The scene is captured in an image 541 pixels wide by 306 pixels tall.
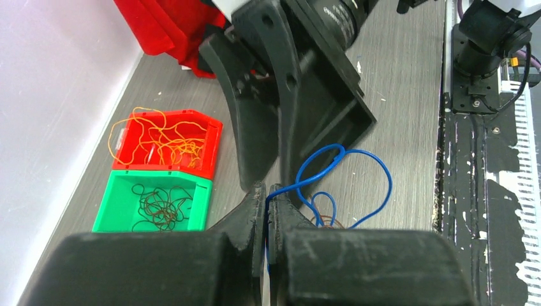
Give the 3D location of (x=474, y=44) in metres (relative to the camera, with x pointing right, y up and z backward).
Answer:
(0.335, 0.182, -0.448)

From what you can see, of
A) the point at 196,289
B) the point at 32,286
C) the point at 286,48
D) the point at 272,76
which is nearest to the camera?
the point at 196,289

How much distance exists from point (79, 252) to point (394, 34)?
0.666 m

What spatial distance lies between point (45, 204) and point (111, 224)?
205mm

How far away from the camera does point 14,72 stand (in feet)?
1.614

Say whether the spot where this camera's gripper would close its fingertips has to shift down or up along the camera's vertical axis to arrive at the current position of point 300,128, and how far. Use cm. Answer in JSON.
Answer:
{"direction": "up", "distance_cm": 3.3}

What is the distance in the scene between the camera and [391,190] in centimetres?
45.1

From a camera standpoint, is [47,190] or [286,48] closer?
[286,48]

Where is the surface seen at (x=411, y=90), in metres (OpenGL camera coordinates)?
(0.268, 0.122, -0.519)

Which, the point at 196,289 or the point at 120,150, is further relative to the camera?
the point at 120,150

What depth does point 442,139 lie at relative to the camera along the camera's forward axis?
478 millimetres

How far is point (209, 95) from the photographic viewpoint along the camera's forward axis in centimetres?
62.2

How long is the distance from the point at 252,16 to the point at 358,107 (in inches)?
3.17

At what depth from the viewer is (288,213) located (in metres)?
0.098

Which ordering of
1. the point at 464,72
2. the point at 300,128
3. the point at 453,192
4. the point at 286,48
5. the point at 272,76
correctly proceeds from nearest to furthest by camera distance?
the point at 286,48
the point at 300,128
the point at 272,76
the point at 453,192
the point at 464,72

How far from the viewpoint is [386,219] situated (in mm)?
443

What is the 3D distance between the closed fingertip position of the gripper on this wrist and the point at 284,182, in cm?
2.0

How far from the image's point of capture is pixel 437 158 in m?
0.471

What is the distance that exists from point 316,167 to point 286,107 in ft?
0.143

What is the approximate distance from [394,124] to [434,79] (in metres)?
0.123

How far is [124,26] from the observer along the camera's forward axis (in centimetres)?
69.2

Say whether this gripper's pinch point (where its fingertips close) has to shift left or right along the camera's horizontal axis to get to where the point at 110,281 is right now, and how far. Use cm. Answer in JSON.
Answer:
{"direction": "left", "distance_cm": 1.6}

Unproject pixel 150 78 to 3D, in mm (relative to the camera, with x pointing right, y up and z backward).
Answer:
(-298, 191, -684)

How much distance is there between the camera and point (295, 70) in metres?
0.145

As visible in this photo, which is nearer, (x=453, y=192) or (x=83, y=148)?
(x=453, y=192)

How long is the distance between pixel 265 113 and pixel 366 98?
374 mm

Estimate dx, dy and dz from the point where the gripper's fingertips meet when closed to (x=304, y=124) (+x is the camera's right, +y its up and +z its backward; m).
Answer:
(0.023, 0.036, -0.014)
